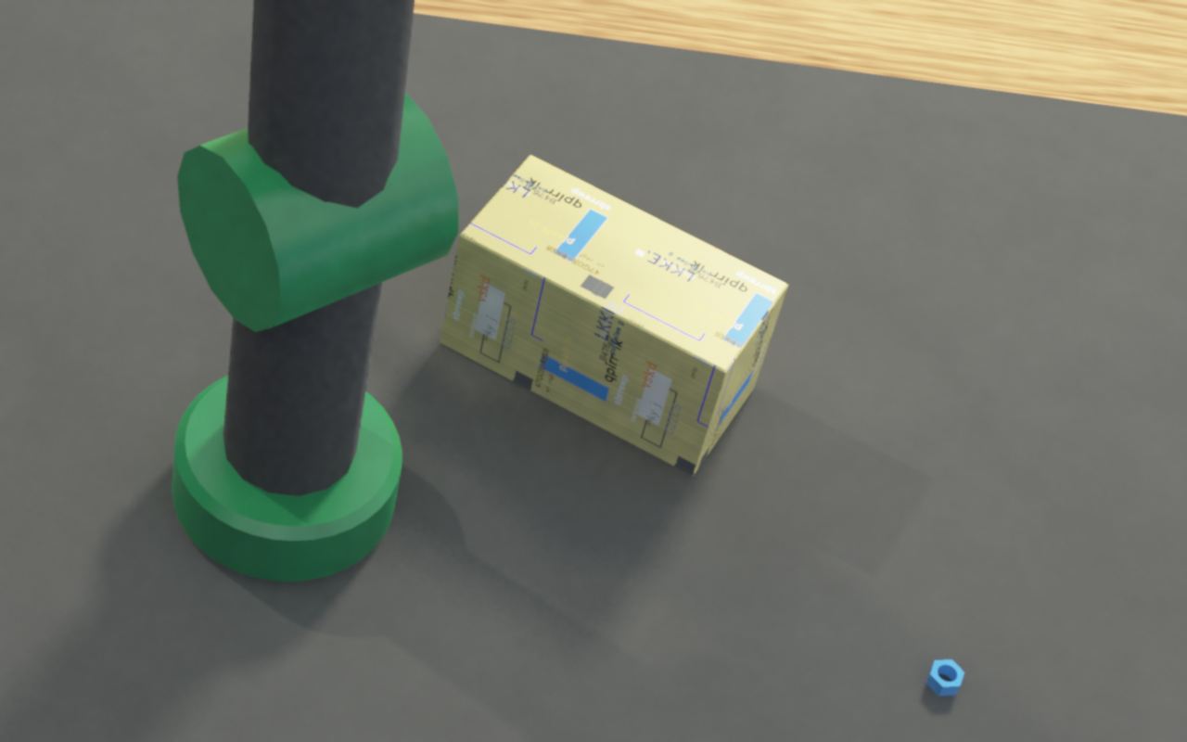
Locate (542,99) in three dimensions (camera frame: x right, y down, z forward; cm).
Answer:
(-2.5, -13.3, 117.7)

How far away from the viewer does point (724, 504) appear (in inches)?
40.46

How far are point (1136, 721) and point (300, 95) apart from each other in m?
0.442

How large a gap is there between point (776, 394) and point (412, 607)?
207 millimetres

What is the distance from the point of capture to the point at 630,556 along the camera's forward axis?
1.000 metres

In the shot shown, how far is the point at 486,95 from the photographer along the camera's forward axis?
1.172 metres

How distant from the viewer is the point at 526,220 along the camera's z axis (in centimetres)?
102.1

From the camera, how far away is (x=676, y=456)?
3.384ft

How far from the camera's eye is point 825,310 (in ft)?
3.657

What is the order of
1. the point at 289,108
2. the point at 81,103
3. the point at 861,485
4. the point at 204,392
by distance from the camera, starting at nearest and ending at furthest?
1. the point at 289,108
2. the point at 204,392
3. the point at 861,485
4. the point at 81,103

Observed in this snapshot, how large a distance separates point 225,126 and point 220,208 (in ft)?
0.969

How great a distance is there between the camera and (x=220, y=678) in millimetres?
928

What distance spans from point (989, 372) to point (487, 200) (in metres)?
0.246

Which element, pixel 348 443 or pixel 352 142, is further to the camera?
pixel 348 443

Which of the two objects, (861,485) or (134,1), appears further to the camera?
(134,1)

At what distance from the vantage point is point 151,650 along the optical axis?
931 mm

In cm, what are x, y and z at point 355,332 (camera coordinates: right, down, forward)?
(-8.8, -1.4, 88.8)
